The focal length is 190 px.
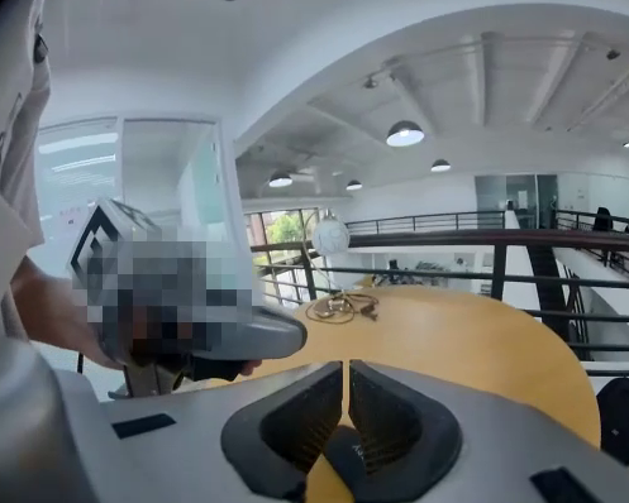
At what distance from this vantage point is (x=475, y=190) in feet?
13.46

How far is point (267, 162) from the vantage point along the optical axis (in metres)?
4.44

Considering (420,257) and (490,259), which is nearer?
(490,259)

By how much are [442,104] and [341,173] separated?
125.63 inches

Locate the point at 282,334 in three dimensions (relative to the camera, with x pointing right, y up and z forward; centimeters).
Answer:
(-2.3, -5.7, 12.5)

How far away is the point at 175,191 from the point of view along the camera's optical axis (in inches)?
97.57

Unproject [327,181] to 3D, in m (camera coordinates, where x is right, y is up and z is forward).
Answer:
(0.336, 2.062, 5.481)

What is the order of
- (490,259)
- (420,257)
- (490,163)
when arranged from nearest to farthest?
(490,163) < (490,259) < (420,257)

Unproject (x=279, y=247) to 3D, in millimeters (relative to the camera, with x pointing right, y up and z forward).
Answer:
(-337, 43, 1825)

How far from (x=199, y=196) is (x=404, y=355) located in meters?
2.63

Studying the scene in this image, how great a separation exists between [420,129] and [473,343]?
2.64 meters

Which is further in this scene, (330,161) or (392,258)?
(392,258)

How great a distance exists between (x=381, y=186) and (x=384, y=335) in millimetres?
6087

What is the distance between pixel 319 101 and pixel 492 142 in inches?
173.69

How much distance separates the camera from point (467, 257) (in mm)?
5034

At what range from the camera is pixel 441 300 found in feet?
2.04

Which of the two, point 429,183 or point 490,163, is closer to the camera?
point 490,163

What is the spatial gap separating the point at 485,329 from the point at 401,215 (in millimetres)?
5867

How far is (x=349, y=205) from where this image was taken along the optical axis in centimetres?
653.5

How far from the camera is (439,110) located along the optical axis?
3205mm

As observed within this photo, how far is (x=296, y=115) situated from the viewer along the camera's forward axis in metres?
3.19

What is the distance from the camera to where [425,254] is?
6.03 meters

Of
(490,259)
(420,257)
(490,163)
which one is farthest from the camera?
(420,257)
